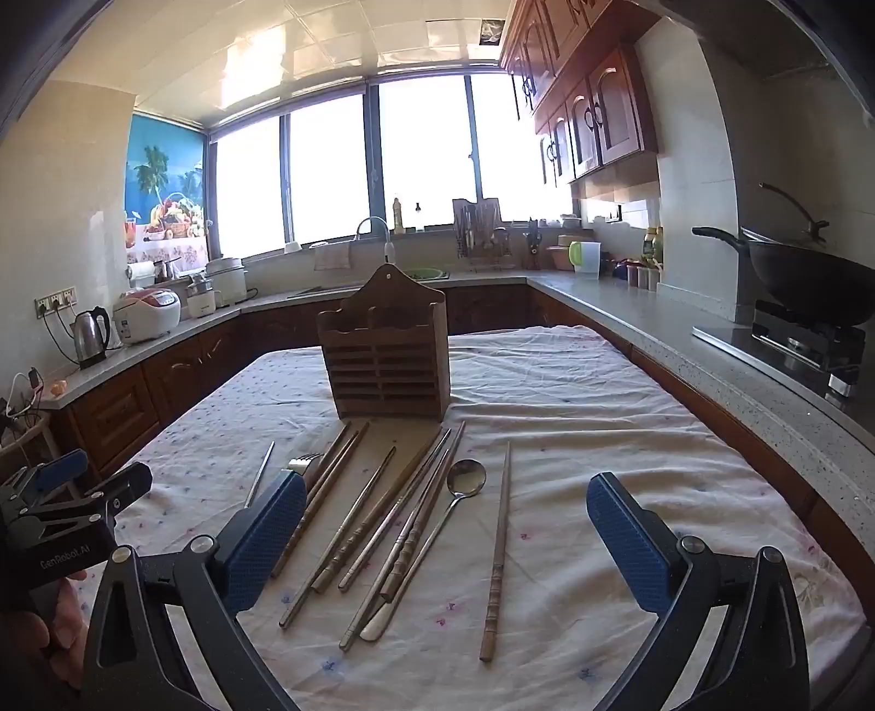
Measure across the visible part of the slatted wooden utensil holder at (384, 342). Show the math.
Actual span ≈ 18.9 cm
Edges: (379, 267), (386, 416)
Apparent span = sqrt((386 - 379)^2 + (416 - 267)^2) = 149 px
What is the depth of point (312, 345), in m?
1.539
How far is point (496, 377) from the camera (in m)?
0.507
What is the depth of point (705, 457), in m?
0.262
